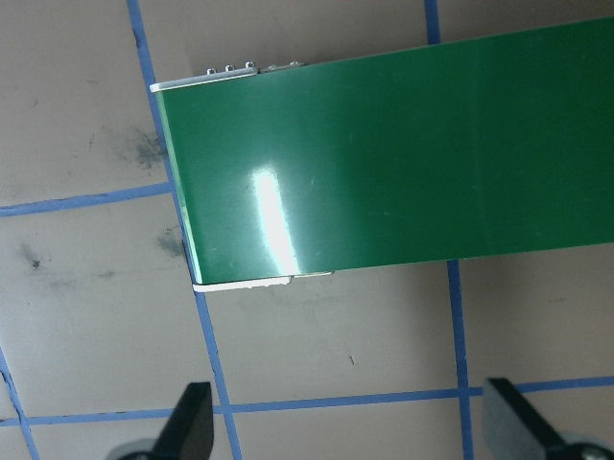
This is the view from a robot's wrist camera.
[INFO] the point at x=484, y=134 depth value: 30.4cm
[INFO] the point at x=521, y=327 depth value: 40.4cm
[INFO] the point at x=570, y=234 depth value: 31.2cm
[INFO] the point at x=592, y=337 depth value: 39.9cm
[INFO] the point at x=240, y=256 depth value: 34.3cm
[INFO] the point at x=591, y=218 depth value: 30.9cm
